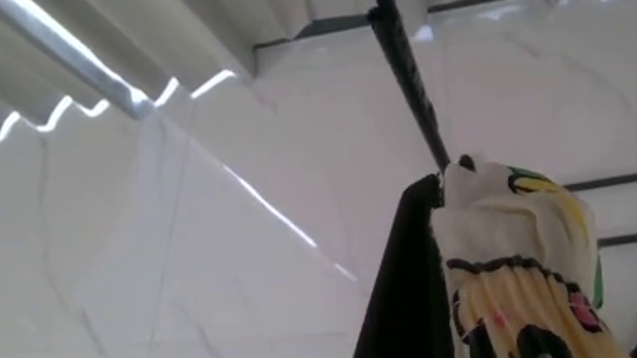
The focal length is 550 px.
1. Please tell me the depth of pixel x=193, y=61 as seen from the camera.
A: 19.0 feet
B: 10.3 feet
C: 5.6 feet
C
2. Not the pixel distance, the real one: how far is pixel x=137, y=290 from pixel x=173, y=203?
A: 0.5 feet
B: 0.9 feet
B
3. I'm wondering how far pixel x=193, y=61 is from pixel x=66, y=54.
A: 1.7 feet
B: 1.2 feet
B
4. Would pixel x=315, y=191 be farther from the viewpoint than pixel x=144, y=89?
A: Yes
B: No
B
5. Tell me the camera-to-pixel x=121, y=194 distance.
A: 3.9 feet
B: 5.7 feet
B
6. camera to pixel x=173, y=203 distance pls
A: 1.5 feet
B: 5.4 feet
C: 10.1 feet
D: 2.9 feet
B
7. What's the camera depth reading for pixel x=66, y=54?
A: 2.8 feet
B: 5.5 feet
B
